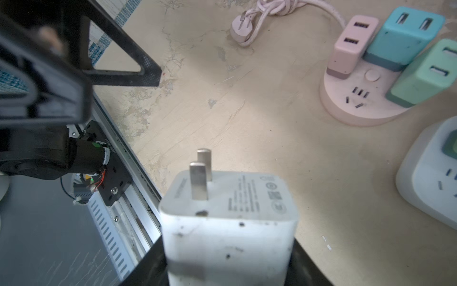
the plug @ (351, 44) width (real) - 3 centimetres.
estimated depth of the plug @ (351, 44) - 16 centimetres.
the round button depth value - 19 centimetres.
